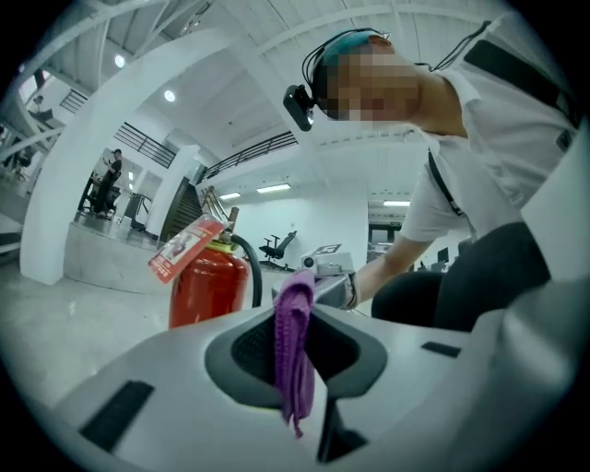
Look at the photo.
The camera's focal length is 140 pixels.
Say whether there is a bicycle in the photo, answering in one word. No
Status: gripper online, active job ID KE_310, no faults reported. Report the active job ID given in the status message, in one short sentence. The active job ID is KE_310.
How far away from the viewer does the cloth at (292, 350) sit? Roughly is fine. roughly 8 centimeters
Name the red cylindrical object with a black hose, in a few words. A fire extinguisher
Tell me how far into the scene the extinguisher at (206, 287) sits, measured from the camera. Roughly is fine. roughly 17 centimeters
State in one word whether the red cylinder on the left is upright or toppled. Upright
